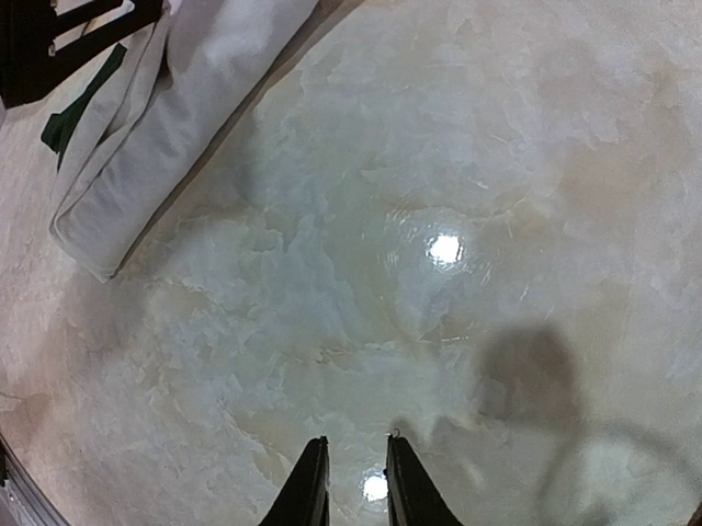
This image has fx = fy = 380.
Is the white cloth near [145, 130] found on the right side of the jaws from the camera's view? Nope.
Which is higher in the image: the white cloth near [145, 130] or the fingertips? The white cloth near [145, 130].
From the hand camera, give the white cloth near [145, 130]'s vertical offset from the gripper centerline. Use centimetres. 7.8 up
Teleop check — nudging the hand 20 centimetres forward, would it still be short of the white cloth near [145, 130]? Nope.
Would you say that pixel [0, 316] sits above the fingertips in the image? Yep.
